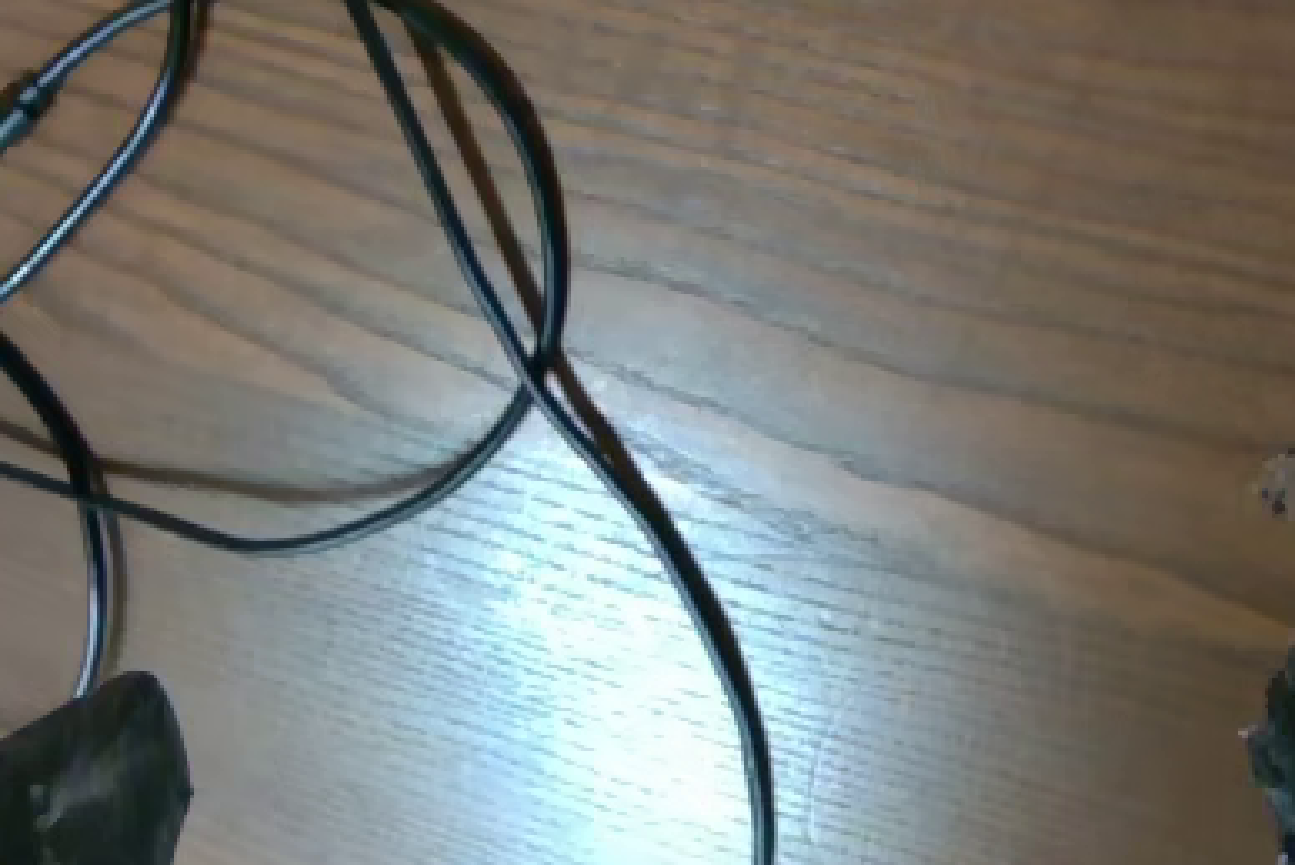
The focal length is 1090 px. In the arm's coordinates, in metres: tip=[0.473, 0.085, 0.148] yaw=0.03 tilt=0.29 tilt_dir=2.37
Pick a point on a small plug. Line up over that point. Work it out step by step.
Small plug: at (21, 101)
Going straight down, the gripper lands at: (834, 374)
Gap right in the image ≈ -0.201 m
Gap up in the image ≈ 0.060 m
Image right, in the arm's axes = (cos(yaw), sin(yaw)) = (cos(0.03), sin(0.03)) = (1.000, 0.030)
Image up, in the arm's axes = (-sin(yaw), cos(yaw)) = (-0.030, 1.000)
Move = gap right × image right + gap up × image up = -0.201 × (1.000, 0.030) + 0.060 × (-0.030, 1.000) = (-0.203, 0.054) m
Goal = tip + move = (0.473, 0.085) + (-0.203, 0.054) = (0.270, 0.139) m
Distance to move = √((-0.203)² + 0.054²) = 0.210 m
Lined up already (within 0.02 m)? 0.210 ≥ 0.02, so no
